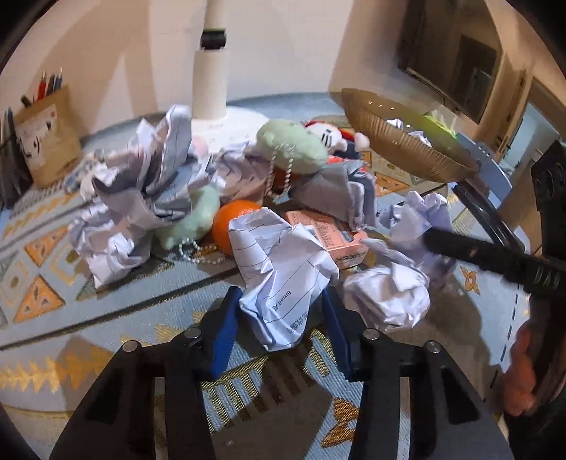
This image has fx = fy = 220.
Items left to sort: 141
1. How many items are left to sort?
There are 141 items left to sort.
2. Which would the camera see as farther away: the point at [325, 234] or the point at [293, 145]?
The point at [325, 234]
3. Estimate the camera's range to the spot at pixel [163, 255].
138 millimeters
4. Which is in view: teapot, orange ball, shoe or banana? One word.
Ball
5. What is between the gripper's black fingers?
A crumpled paper ball
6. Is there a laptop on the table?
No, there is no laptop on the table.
